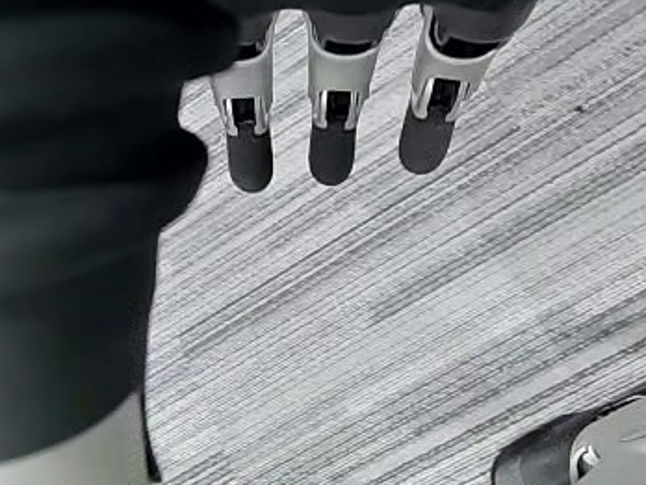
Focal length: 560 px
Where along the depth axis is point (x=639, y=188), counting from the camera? Roughly 20.9 inches
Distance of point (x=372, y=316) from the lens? Roughly 22.9 inches
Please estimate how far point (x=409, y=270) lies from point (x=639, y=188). Roughly 8.7 inches
